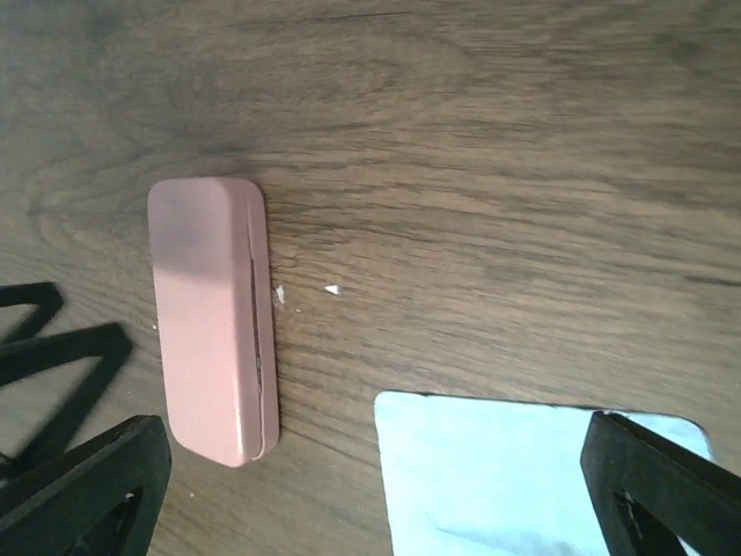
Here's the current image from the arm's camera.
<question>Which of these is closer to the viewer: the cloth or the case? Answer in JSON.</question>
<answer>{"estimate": "cloth"}</answer>
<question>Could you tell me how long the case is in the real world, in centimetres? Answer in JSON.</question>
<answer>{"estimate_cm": 16.2}</answer>
